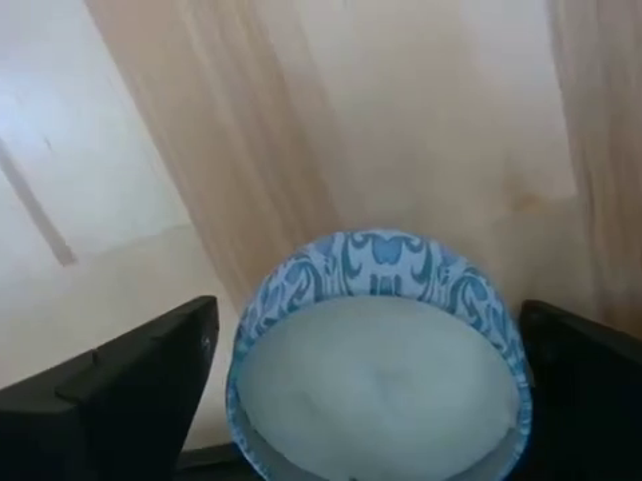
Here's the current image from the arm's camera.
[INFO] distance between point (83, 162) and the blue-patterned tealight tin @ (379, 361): 89 mm
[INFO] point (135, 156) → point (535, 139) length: 94 mm
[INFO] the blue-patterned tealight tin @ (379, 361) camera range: 95 mm
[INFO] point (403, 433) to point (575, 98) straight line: 83 mm
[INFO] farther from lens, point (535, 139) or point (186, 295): Point (186, 295)
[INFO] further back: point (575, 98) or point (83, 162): Point (83, 162)
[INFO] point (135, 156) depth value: 109 mm
